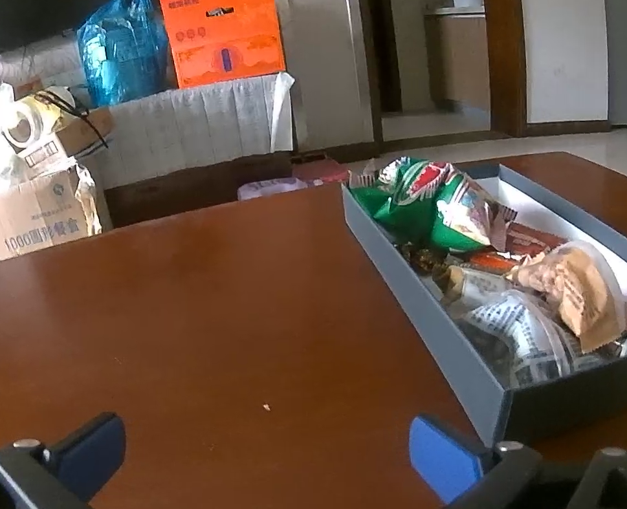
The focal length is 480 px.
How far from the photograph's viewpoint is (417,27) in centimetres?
349.0

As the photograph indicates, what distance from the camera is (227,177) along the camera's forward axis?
1852 mm

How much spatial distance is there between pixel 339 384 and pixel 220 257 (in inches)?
8.26

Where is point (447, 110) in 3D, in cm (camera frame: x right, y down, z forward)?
(102.7, -110.1, 349.9)

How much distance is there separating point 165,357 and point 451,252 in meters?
0.222

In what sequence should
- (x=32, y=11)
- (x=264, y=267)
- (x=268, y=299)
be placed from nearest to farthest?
(x=268, y=299), (x=264, y=267), (x=32, y=11)

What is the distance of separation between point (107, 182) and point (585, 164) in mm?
1600

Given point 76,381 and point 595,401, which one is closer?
point 595,401

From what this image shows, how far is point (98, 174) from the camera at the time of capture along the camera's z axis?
1.589 meters

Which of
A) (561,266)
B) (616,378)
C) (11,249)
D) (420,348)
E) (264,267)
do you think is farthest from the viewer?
(11,249)

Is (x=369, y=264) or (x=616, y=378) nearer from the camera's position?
(x=616, y=378)

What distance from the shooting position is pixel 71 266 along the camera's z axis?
1.533ft

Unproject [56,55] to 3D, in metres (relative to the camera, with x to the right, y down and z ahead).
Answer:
(-1.102, -0.912, 1.803)

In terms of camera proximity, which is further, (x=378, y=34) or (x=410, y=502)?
(x=378, y=34)

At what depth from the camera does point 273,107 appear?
1784mm

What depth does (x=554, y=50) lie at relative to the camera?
100.81 inches

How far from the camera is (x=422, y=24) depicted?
11.433 feet

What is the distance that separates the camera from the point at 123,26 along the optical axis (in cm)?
156.6

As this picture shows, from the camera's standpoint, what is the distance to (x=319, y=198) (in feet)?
1.800

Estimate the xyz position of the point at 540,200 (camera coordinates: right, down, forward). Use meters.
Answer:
(0.202, -0.051, 0.398)

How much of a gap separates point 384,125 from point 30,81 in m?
2.189

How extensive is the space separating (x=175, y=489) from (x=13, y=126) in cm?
147.3

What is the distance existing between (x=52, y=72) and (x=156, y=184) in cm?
77.8
